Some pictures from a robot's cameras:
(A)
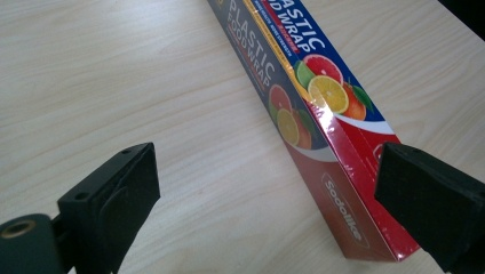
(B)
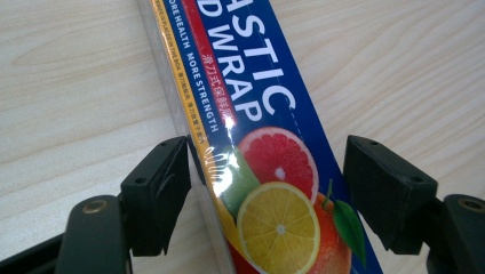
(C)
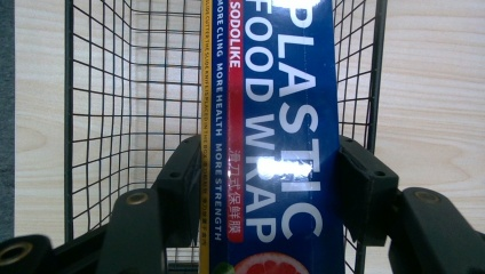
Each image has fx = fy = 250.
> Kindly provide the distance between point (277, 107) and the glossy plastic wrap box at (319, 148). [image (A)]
0.052 meters
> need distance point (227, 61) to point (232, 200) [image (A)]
0.129 meters
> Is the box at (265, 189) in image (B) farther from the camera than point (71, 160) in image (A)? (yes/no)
No
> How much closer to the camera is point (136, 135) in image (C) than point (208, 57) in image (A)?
0.043 meters
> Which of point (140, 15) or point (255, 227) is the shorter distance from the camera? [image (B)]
Point (255, 227)
